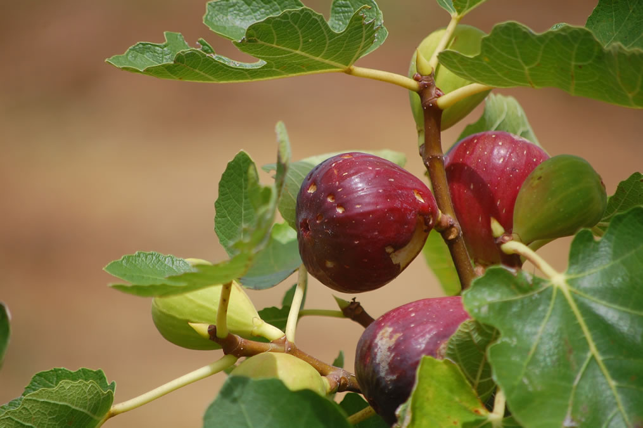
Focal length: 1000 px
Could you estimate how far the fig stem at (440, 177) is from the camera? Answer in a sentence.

From the lens, the fig stem at (440, 177) is about 0.358 meters away.

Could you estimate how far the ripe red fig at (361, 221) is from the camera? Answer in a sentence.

From the lens, the ripe red fig at (361, 221) is about 0.330 meters away.

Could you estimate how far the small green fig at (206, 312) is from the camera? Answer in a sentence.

From the lens, the small green fig at (206, 312) is about 0.358 meters away.

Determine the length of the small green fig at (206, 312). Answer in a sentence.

The real-world length of the small green fig at (206, 312) comes to approximately 0.045 meters.

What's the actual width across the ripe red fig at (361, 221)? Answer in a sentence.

In reality, the ripe red fig at (361, 221) is 0.048 meters wide.

